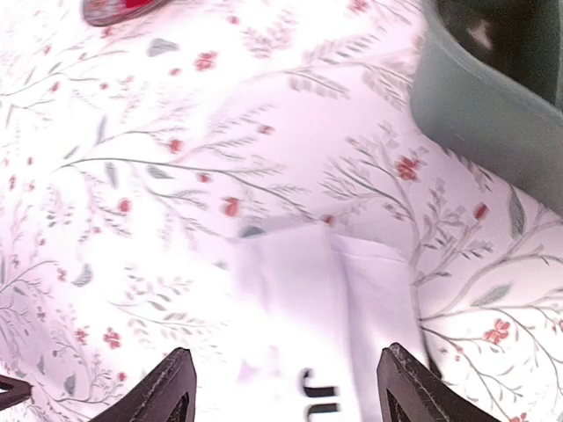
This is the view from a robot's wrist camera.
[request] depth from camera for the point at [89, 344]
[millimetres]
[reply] 176
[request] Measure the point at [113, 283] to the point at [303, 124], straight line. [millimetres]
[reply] 158
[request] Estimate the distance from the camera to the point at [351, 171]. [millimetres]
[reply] 152
